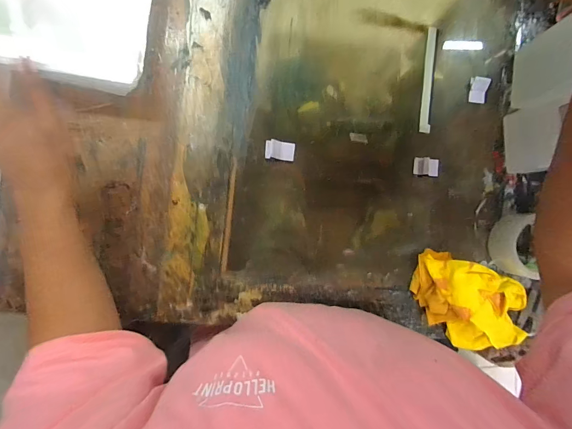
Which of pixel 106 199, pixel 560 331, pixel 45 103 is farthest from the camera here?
pixel 106 199

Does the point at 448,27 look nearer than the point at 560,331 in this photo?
No

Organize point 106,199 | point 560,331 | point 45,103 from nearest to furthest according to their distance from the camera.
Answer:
point 560,331 < point 45,103 < point 106,199

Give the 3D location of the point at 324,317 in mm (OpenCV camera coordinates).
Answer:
(52, 138, 432)

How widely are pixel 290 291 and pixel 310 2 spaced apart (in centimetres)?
44.3

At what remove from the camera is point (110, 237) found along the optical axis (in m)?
0.467

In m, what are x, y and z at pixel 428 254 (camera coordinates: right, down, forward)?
(0.220, 0.061, 0.490)

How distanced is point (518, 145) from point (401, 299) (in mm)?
306

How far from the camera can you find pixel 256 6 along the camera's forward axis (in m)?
0.485

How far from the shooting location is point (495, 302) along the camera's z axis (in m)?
0.473

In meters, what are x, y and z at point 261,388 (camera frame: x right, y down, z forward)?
(-0.020, 0.143, 0.265)

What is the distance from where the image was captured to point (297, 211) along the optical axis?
61.8cm

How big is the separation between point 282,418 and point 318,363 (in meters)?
0.074

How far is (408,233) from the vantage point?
0.505 metres

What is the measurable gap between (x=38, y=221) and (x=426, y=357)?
0.422 metres

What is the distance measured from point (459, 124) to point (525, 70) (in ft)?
0.395

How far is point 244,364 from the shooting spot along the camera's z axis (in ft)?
0.958

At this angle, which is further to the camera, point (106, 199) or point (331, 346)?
point (106, 199)

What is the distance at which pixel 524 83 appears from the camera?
48.6 cm

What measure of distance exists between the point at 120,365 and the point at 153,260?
15.8 cm

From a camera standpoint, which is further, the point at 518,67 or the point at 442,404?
the point at 518,67

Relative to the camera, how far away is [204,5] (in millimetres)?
478

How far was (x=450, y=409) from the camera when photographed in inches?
10.10
